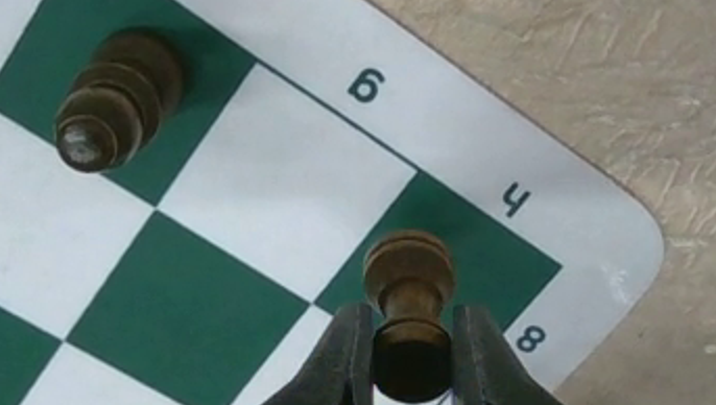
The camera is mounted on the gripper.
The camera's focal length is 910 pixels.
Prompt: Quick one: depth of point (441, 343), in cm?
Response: 13.7

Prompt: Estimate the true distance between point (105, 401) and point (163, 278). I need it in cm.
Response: 3.3

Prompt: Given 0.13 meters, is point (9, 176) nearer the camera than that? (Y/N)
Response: N

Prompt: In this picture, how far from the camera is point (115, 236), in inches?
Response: 7.2

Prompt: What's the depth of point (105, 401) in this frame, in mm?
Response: 198

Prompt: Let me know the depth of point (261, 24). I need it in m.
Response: 0.168

